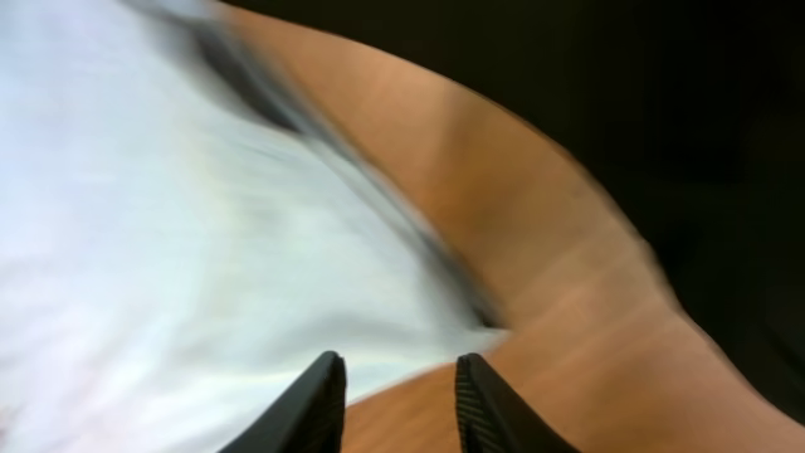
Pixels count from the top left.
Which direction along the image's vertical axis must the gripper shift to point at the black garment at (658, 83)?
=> Up.
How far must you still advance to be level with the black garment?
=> About 3.9cm.
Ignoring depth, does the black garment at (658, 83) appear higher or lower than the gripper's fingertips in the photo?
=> Higher.
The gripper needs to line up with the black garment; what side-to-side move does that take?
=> Right: 6.7cm.
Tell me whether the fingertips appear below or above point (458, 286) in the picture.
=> Below.
